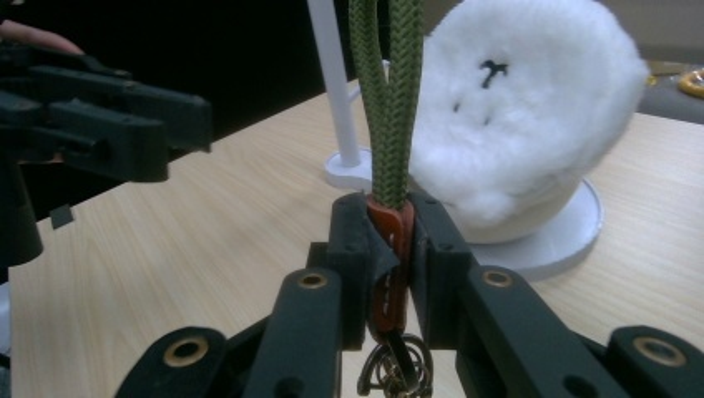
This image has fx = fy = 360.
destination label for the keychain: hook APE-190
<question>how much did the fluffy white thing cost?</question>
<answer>can't tell from the photo</answer>
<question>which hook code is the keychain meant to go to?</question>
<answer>APE-190</answer>
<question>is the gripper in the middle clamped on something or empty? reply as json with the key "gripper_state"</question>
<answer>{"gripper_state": "clamped on something"}</answer>
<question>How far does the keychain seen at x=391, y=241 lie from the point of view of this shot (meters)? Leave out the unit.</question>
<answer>0.083</answer>
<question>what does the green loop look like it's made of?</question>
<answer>braided cord</answer>
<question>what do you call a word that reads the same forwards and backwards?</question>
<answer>it's called a palindrome.</answer>
